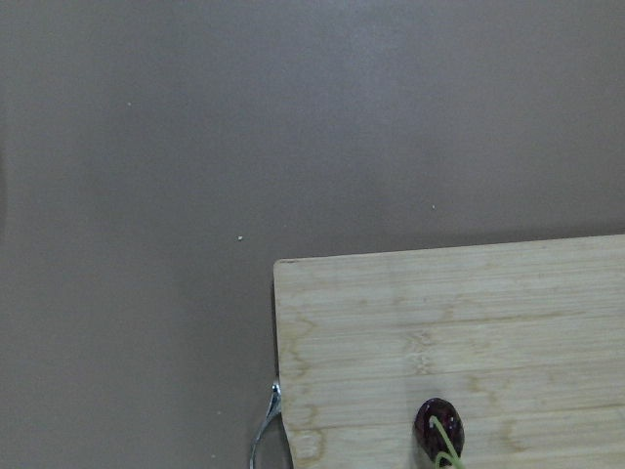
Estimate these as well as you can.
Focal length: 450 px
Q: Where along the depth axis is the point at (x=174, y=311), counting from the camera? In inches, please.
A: ~9.8 in
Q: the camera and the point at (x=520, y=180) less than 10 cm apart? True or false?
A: false
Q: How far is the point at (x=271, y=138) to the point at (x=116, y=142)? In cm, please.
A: ~8.9 cm
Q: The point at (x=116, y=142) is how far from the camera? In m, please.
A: ~0.260 m
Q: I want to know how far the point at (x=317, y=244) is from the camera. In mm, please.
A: ~254 mm
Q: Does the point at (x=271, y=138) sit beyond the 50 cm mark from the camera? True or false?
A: false
